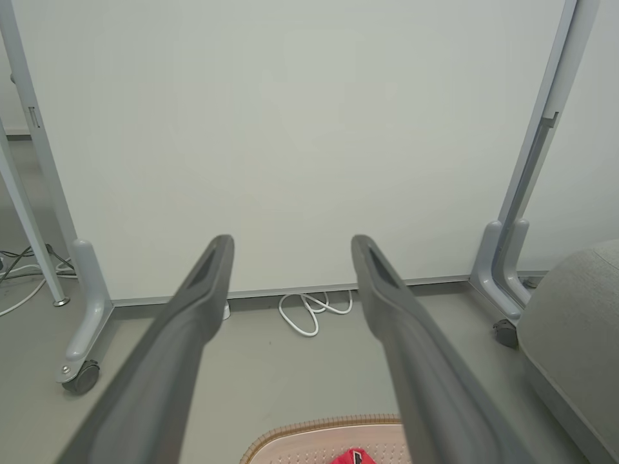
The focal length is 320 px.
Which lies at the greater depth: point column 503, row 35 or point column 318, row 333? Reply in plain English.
Probably point column 318, row 333.

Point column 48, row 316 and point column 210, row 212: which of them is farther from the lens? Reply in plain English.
Probably point column 48, row 316.

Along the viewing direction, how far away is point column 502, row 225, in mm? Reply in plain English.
Around 800 mm.

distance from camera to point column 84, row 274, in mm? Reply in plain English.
The camera is 670 mm from point column 84, row 274.

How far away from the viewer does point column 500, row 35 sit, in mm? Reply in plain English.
The depth is 577 mm.

